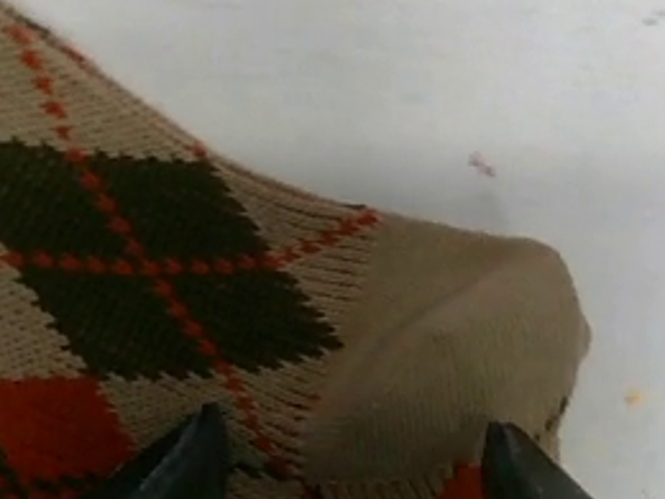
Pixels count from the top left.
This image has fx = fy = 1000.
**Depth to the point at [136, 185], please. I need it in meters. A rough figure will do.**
Roughly 0.15 meters.

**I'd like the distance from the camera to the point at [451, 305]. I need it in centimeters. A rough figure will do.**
Roughly 16 centimeters.

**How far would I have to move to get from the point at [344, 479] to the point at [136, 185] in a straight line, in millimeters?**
Roughly 56 millimeters.

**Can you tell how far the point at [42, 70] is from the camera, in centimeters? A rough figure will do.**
Roughly 14 centimeters.

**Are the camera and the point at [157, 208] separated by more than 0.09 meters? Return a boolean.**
True

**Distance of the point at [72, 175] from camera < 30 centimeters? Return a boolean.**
True

